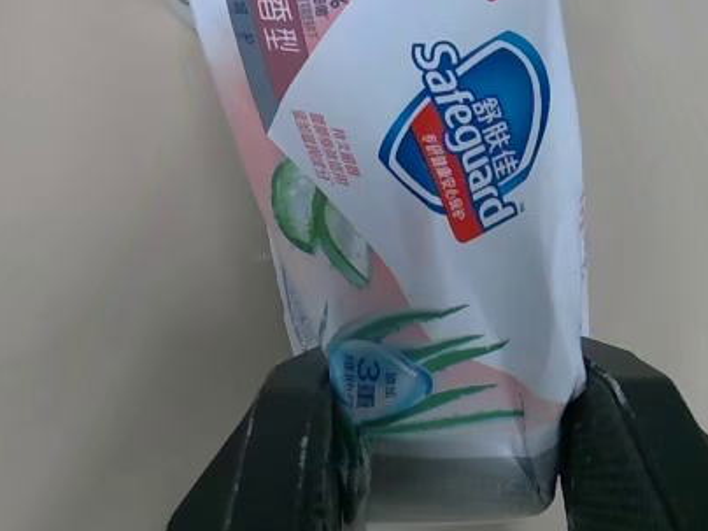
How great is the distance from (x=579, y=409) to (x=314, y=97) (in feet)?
0.166

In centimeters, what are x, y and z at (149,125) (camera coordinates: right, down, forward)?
(-3.8, -2.6, 13.3)

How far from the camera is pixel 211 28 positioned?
0.310 ft

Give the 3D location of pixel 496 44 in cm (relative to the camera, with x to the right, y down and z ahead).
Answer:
(1.8, -2.7, 8.6)

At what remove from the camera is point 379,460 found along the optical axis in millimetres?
81

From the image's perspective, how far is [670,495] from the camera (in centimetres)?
6.0

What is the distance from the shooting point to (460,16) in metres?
0.087

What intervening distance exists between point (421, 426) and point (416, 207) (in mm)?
26

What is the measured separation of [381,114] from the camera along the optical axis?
0.280 feet

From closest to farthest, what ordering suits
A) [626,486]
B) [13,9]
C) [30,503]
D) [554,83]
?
1. [626,486]
2. [554,83]
3. [30,503]
4. [13,9]

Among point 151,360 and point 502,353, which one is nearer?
point 502,353

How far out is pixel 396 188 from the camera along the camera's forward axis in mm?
83

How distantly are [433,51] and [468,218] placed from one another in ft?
0.071

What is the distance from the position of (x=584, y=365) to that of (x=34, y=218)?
97 mm

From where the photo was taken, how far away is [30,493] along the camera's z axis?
10.9cm

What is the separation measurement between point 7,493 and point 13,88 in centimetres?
7.3

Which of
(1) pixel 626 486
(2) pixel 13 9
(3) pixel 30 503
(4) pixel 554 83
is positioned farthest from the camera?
(2) pixel 13 9

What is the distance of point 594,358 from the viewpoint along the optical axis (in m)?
0.079

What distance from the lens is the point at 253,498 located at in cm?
6.4

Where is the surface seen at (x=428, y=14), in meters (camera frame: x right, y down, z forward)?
(0.009, -0.031, 0.087)

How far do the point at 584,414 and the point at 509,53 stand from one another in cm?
4.5

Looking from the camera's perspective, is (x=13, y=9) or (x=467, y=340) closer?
(x=467, y=340)
